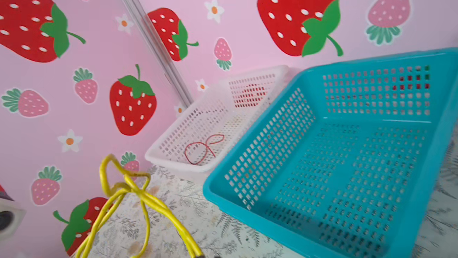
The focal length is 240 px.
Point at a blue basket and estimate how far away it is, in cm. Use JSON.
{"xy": [327, 176], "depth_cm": 40.5}
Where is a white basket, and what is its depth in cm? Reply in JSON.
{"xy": [224, 112], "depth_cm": 75.0}
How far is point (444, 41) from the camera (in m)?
0.416
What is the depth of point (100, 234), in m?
0.625
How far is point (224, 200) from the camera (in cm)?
32.9
